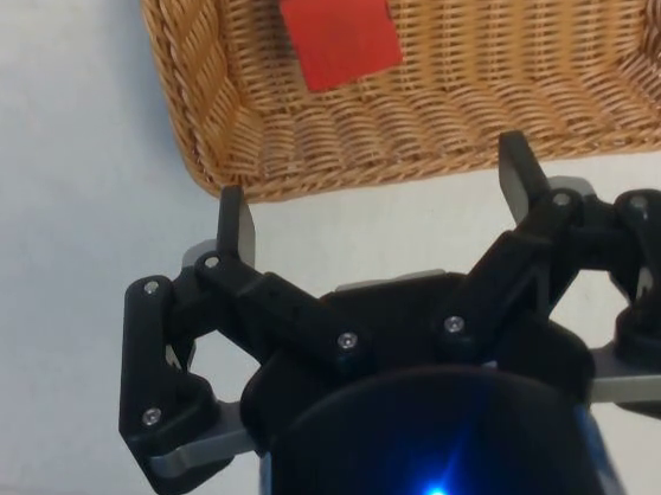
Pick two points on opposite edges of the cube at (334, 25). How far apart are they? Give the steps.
Actual span ≈ 4.8 cm
Edge pixels: (290, 36), (389, 12)
Apparent span = √((389 - 290)² + (36 - 12)²) = 102 px
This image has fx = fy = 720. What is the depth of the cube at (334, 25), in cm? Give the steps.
Distance = focal length · actual span / apparent span = 720 · 4.8 / 102 = 33.9 cm
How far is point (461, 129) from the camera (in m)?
0.413
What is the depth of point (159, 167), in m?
0.465
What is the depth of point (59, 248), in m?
0.501
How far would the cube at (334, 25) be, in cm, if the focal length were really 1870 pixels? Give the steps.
Distance = focal length · actual span / apparent span = 1870 · 4.8 / 102 = 88.0 cm
